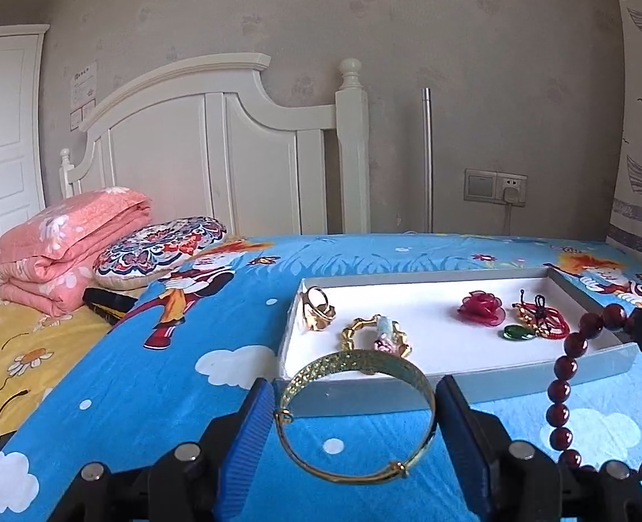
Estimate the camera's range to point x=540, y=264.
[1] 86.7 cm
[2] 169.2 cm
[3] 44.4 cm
[3] 44.4 cm

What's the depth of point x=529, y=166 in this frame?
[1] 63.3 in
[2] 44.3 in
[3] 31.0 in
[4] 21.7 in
[3] 31.0 in

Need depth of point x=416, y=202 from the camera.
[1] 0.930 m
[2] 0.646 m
[1] 0.930 m

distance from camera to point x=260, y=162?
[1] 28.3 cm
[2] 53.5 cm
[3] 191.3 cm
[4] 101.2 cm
[4] 101.2 cm

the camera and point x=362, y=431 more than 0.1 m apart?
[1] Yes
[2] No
[1] Yes

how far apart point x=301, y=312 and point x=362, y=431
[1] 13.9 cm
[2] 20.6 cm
[1] 13.9 cm

